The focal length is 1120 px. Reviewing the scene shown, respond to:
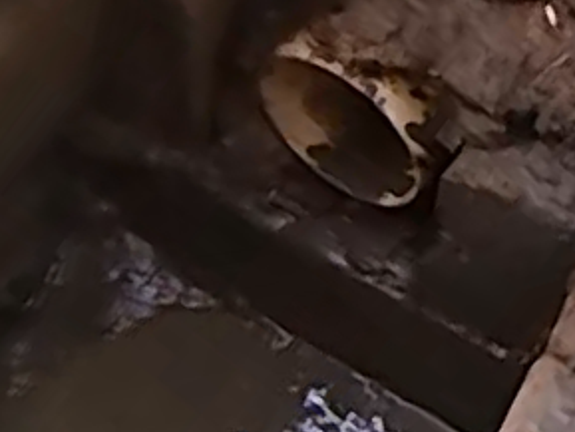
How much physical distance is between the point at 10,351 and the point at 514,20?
46.8 cm

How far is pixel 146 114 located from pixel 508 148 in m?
0.251

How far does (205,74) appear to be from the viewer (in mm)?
658

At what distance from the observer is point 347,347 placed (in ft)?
2.660

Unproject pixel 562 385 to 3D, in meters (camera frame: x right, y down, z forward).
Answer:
(0.120, 0.074, 0.490)

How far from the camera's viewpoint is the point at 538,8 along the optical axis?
53.9cm

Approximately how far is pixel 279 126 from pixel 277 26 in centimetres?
7.8

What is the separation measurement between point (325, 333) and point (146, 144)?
0.200m

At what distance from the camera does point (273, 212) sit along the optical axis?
27.95 inches

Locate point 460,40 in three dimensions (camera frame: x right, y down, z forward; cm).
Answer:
(8.5, -8.6, 54.8)

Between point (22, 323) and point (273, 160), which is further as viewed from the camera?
point (22, 323)

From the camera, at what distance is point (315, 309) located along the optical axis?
0.821 metres

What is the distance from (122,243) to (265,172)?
0.196 m

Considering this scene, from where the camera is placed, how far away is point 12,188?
2.359 feet

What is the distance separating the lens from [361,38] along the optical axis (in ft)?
1.836

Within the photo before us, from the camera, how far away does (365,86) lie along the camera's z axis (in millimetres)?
576

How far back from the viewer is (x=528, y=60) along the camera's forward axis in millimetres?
537

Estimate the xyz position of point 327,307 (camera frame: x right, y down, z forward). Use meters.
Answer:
(0.029, 0.067, 0.820)
